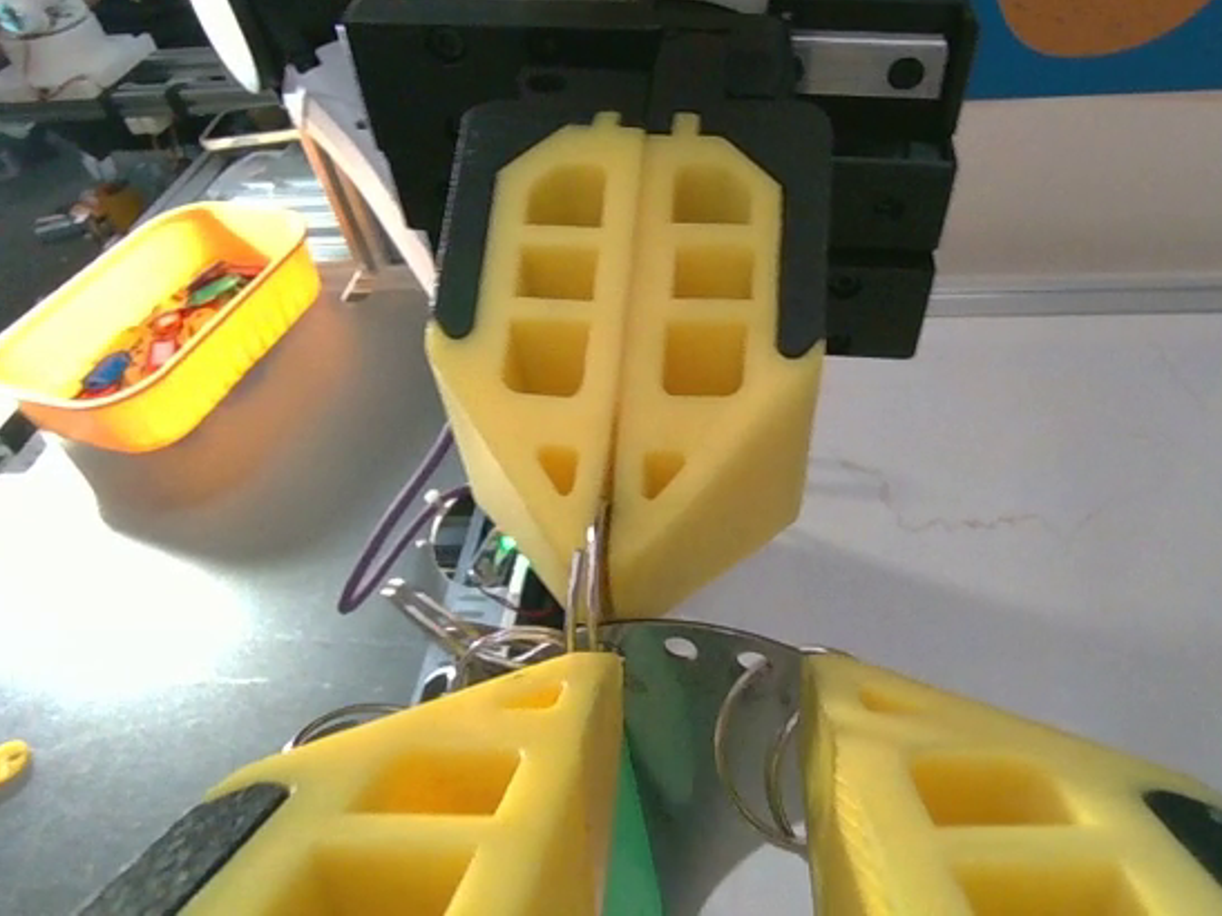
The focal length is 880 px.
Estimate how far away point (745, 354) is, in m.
0.109
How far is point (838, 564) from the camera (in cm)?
52.8
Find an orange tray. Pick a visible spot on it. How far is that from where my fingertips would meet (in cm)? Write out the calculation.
Where the fingertips would meet: pixel (709, 693), depth: about 9.4 cm
Orange tray: pixel (43, 356), depth: about 67.0 cm
Ahead = object depth - fingertip depth = 67.0 - 9.4 = 57.6 cm
Right of the fingertips: about -50.5 cm
Down from the fingertips: about -5.2 cm
Straight-line distance = sqrt(ahead^2 + right^2 + down^2) = sqrt(57.6^2 + (-50.5)^2 + (-5.2)^2) = 76.8 cm
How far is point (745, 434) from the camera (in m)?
0.104
